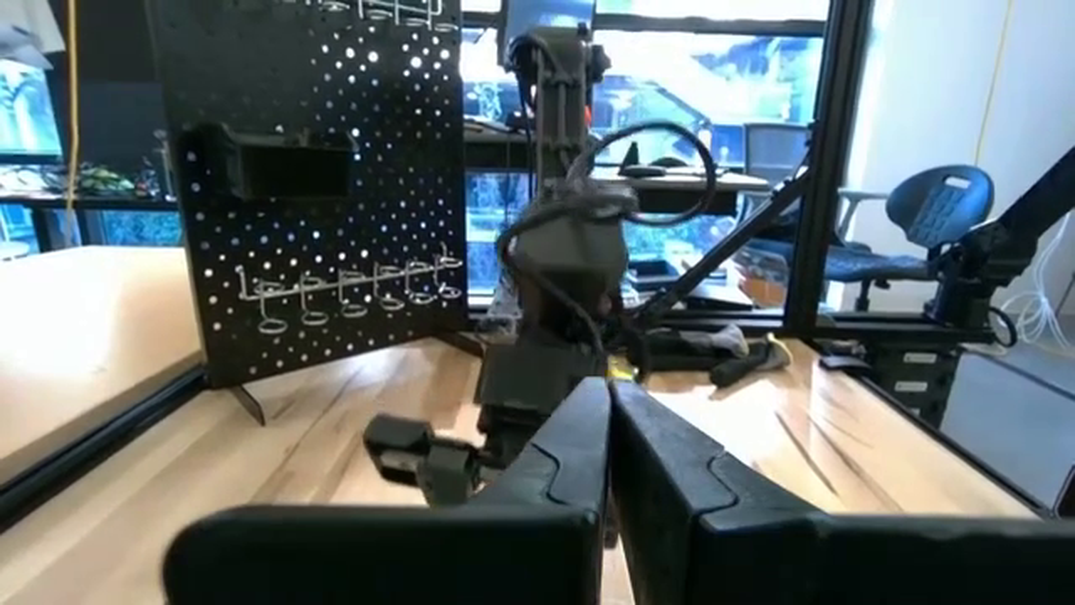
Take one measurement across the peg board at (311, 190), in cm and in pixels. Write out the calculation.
Real size ≈ 28.1 cm
Endpoints: (178, 194), (462, 186)
Size in pixels = √((462 - 178)² + (194 - 186)²) = 284 px
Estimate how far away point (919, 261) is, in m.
2.092
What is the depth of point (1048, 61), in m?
2.588
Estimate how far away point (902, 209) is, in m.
2.236
